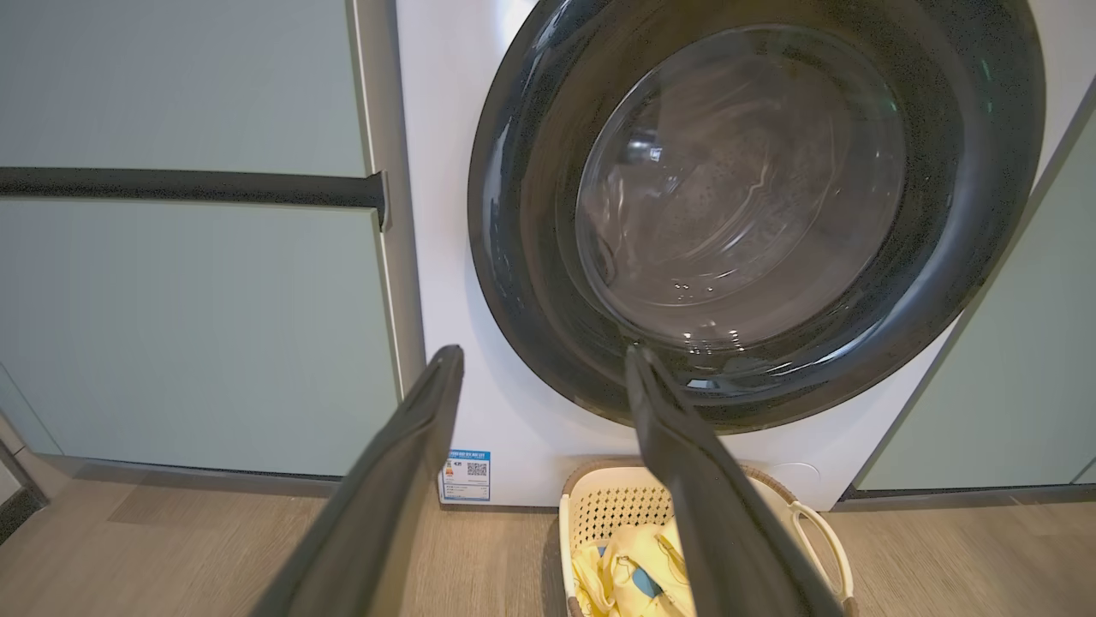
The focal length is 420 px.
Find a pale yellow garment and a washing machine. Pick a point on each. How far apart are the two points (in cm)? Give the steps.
Pale yellow garment: at (610, 596), depth: about 44.4 cm
Washing machine: at (724, 178), depth: about 37.8 cm
Offset in the image plane: about 44.0 cm
Depth offset = 44.4 - 37.8 = 6.6 cm
Straight-line distance = sqrt(offset in the image plane^2 + depth offset^2) = sqrt(44.0^2 + 6.6^2) = 44.5 cm
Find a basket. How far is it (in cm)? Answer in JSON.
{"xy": [614, 495], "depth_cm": 53.9}
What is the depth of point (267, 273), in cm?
40.7
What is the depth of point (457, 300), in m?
0.421
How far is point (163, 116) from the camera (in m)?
0.331
